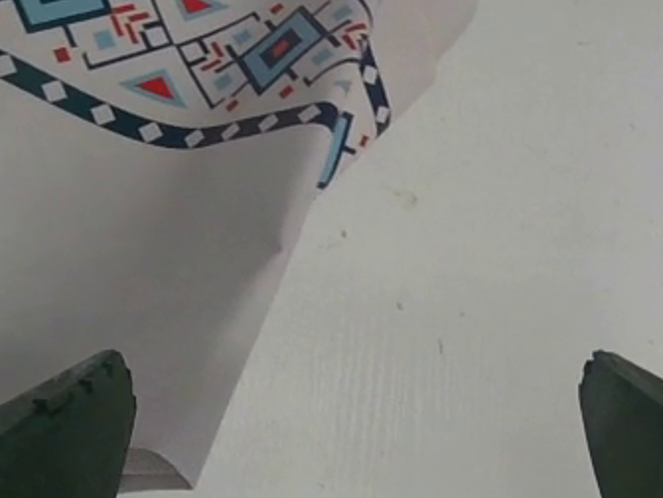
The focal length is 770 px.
Input: Is distance camera to the point at (488, 402) smaller than 0.3 m?
Output: Nope
Input: depth of the point at (196, 93)
[m] Round it. Digits only.
Output: 0.31
Input: How far apart, point to point, are the point at (587, 404) and the point at (466, 327) in m? Round it. Digits only.
Output: 0.22
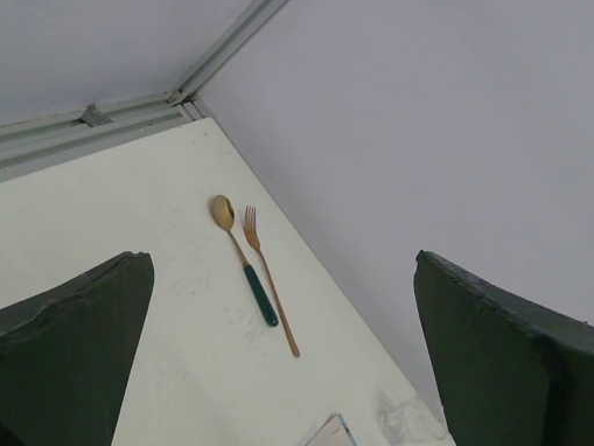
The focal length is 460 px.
Input: Is distance camera to the point at (223, 12) smaller than 1.3 m?
Output: Yep
Input: depth of the point at (391, 234)
[m] Round it. Digits only.
Output: 0.72
Input: How far apart, point to point, are the point at (391, 234) and the point at (323, 323) in m? Round it. Digits only.
Output: 0.18
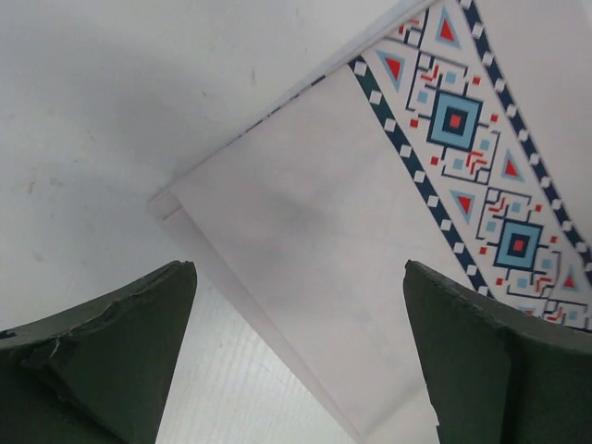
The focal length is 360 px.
Input: Is distance camera to the point at (61, 319) smaller than 0.04 m?
Output: Nope
Input: depth of the point at (390, 131)
[m] Round it. Digits only.
Output: 0.22
Input: How far apart, point to point, are the point at (295, 254) and the point at (171, 388) in m? Round it. Digits only.
Output: 0.11
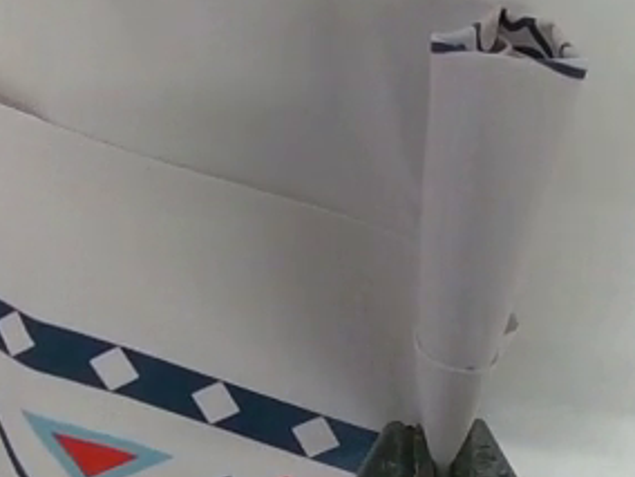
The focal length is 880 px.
Input: Is distance camera to the point at (495, 234) smaller than 0.25 m?
Output: Yep
Input: depth of the point at (271, 52)
[m] Round it. Digits only.
Output: 0.14
Input: How far apart, point to point, are the point at (311, 211) and the point at (466, 57) in m? Round it. Digits only.
Output: 0.04
